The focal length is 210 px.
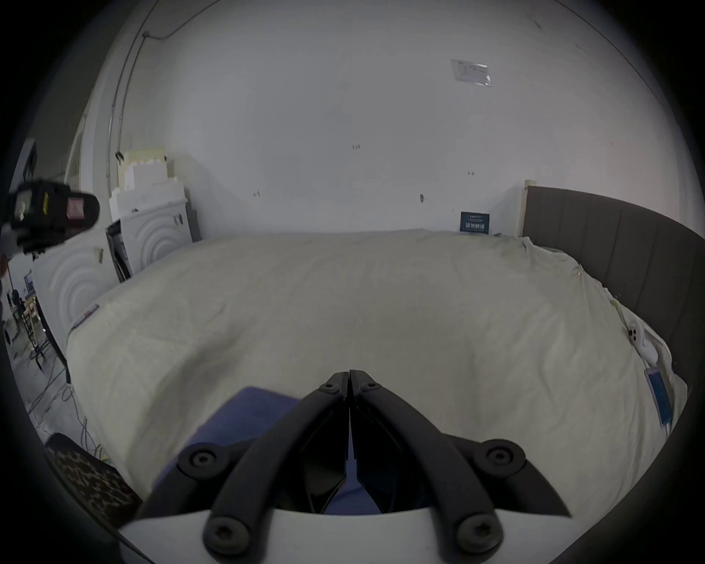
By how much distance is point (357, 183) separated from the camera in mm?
1043

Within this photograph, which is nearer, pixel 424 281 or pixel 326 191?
pixel 424 281

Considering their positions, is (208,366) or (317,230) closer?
(208,366)

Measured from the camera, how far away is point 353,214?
1.115 m

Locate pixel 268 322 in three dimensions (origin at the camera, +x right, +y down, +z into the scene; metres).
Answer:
(-0.157, 0.075, 0.365)

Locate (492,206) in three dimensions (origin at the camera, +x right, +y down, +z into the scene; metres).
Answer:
(0.776, -0.421, 0.945)

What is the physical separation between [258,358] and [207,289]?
36.1 centimetres

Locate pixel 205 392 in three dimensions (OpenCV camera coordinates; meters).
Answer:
(-0.205, 0.153, 0.216)

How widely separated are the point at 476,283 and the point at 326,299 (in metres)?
0.364

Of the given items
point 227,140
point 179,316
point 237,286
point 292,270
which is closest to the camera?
point 179,316

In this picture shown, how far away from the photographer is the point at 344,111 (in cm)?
87.5

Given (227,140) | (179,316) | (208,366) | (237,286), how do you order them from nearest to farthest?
(208,366) < (179,316) < (237,286) < (227,140)

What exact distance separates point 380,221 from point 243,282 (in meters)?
0.808

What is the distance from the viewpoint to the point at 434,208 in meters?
1.020

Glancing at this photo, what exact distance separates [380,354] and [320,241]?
688 mm

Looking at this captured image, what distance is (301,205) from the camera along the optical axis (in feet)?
3.749

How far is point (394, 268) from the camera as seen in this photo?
567 millimetres

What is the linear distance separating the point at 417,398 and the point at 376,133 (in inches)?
45.18

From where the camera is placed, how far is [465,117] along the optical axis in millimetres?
768

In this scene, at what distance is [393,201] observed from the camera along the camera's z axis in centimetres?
105.0

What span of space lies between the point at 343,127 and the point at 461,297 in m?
1.037

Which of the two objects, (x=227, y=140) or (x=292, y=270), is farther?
(x=227, y=140)

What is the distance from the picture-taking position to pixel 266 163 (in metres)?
1.066
